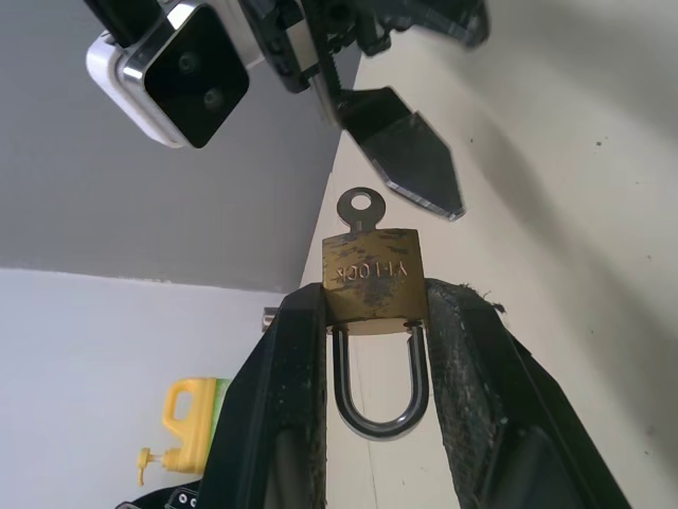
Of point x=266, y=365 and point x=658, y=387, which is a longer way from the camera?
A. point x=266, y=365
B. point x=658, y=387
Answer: B. point x=658, y=387
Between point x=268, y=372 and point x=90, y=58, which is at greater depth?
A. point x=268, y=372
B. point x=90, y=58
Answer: B. point x=90, y=58
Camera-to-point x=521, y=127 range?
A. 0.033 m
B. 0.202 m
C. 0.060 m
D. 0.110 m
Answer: B. 0.202 m
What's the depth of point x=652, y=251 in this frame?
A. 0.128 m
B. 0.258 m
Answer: A. 0.128 m
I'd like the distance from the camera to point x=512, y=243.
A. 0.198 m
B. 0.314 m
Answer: A. 0.198 m
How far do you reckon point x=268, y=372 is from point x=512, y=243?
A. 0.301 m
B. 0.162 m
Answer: B. 0.162 m
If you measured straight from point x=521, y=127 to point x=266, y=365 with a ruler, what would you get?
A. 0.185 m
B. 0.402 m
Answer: A. 0.185 m
